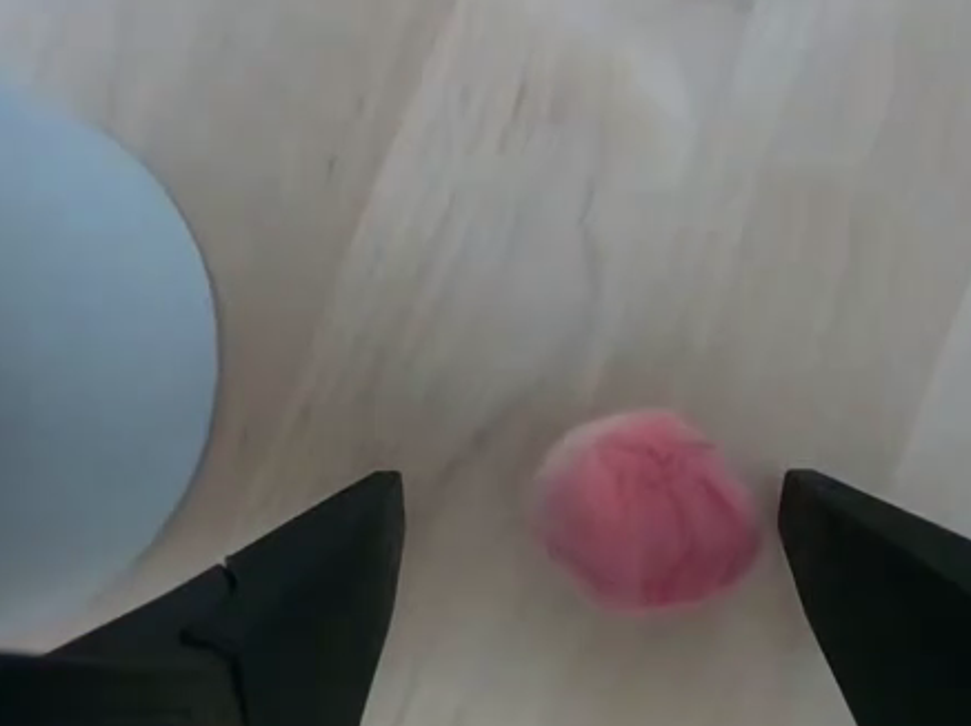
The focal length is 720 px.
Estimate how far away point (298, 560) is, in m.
0.07
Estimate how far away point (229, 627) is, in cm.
6.1
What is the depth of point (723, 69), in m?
0.11
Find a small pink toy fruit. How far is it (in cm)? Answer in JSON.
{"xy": [647, 507], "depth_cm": 11.0}
